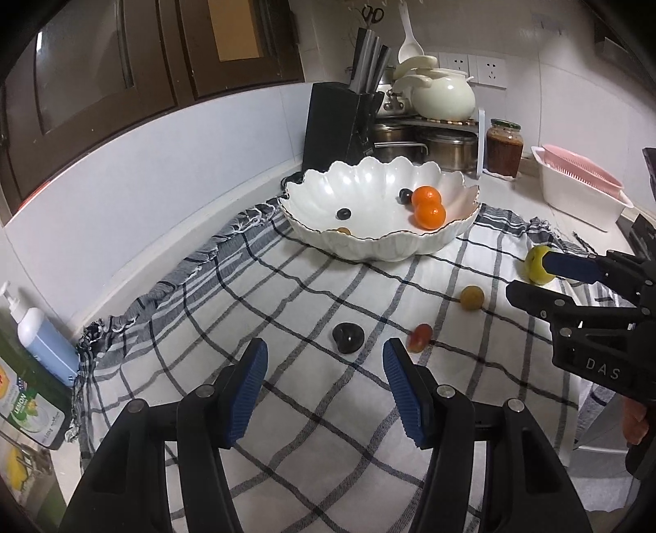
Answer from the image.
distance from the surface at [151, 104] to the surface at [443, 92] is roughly 0.58 m
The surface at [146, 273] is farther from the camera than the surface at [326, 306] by 0.06 m.
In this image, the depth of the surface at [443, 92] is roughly 0.38 m.
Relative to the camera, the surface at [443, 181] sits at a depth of 0.36 m.
